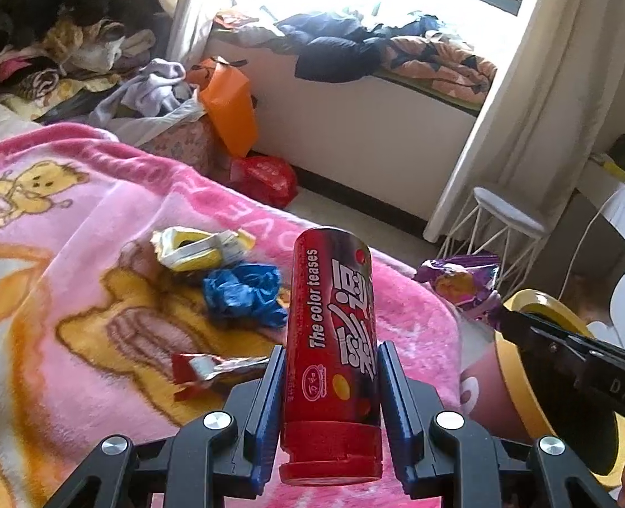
farther from camera: the spot at pixel (309, 12) than the spot at pixel (493, 206)?
Answer:
yes
For the spot at pixel (128, 156) and the spot at pixel (479, 34), which is farther from the camera?
Answer:
the spot at pixel (479, 34)
is the spot at pixel (121, 452) nearer to camera compared to the spot at pixel (321, 24)
Answer:
yes
What's the depth to the spot at pixel (485, 319), in inches?
Answer:
approximately 7.4 inches
